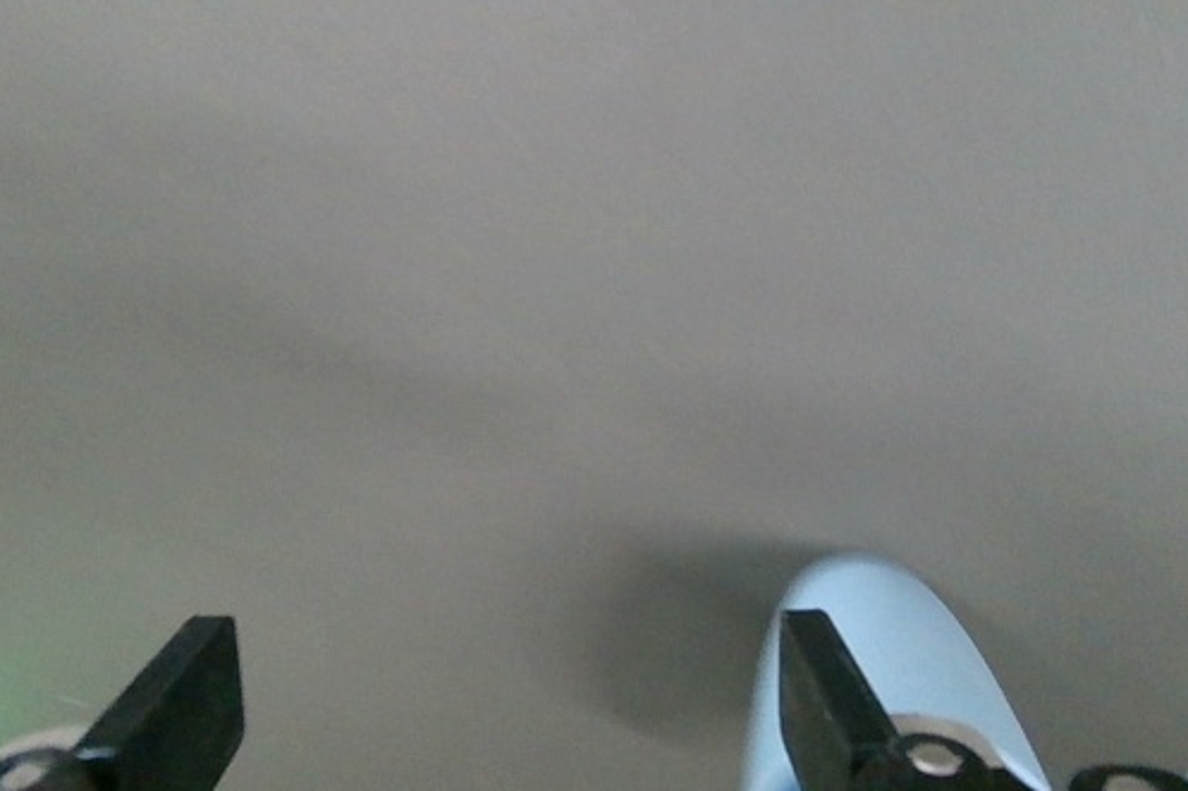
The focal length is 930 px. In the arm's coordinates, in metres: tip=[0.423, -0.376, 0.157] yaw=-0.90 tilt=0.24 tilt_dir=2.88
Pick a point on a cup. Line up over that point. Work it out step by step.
Cup: at (902, 644)
Going straight down, the gripper lands at: (632, 398)
Gap right in the image ≈ 0.085 m
Gap up in the image ≈ -0.056 m
Image right, in the arm's axes = (cos(yaw), sin(yaw)) = (cos(-0.90), sin(-0.90)) = (0.622, -0.783)
Image up, in the arm's axes = (-sin(yaw), cos(yaw)) = (0.783, 0.622)
Move = gap right × image right + gap up × image up = 0.085 × (0.622, -0.783) + (-0.056) × (0.783, 0.622) = (0.009, -0.101) m
Goal = tip + move = (0.423, -0.376) + (0.009, -0.101) = (0.432, -0.477) m
Distance to move = √(0.009² + (-0.101)²) = 0.101 m
Lined up before the move (within 0.02 m)? 0.101 ≥ 0.02, so no
